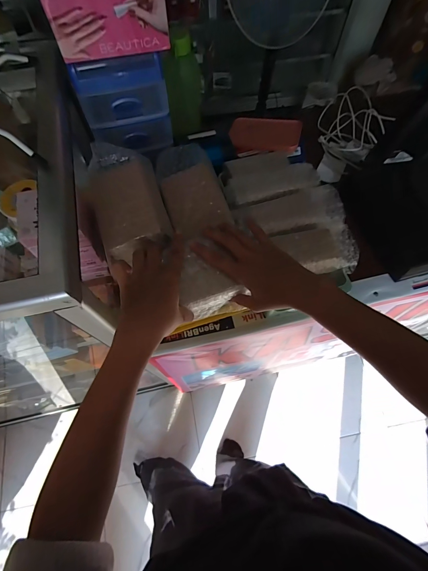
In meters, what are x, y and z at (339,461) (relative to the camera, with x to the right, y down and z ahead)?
(0.491, 0.686, 1.095)

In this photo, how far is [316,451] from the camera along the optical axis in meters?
1.124

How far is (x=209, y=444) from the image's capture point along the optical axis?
1.128 m

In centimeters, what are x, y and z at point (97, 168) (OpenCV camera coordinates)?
(-17.1, -17.0, 43.0)

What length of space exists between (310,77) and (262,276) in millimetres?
1997

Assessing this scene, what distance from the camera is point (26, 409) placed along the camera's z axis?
102.8 centimetres

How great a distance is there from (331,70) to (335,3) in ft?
0.870

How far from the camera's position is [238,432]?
1.154 meters

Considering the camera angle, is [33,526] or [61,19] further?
[61,19]

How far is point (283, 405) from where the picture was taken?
1204mm

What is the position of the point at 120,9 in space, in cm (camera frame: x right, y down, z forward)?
(-11.0, -32.4, 35.5)

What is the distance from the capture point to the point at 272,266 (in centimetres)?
36.7

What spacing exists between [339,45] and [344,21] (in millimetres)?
96

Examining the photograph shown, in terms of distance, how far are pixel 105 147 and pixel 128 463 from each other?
3.771ft

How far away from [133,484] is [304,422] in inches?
28.89

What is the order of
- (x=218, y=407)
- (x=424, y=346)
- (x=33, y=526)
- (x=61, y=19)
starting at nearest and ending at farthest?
(x=33, y=526) < (x=424, y=346) < (x=61, y=19) < (x=218, y=407)

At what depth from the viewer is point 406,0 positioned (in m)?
1.649

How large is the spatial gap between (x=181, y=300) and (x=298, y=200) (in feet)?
0.843

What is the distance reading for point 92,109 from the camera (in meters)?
0.450

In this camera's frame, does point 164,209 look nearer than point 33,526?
No

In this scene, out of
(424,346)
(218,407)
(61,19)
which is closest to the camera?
(424,346)

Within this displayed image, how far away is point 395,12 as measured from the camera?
1714 mm
